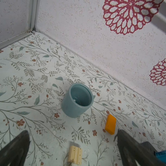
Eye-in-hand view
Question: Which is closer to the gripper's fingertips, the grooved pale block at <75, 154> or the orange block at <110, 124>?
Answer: The grooved pale block.

